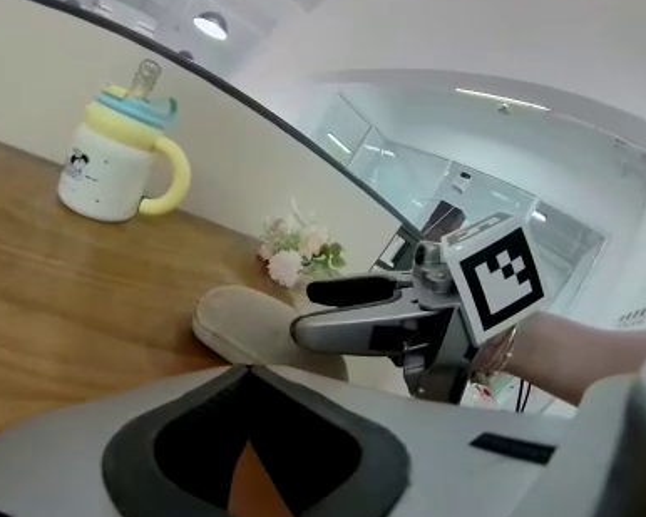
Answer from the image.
camera range to the point at x=231, y=225 (centimeters) ... 54.2
closest between the point at x=300, y=133 and the point at x=358, y=82 ... point at x=300, y=133
camera-to-point at x=126, y=218 distance (centimeters) ... 27.0
the point at x=146, y=318 depth from viewpoint (centimeters) ... 18.2
far object the point at x=196, y=246 vs the point at x=435, y=265 ... point at x=196, y=246
dist the point at x=146, y=318 to the point at x=358, y=82 (centimeters) ... 298.7
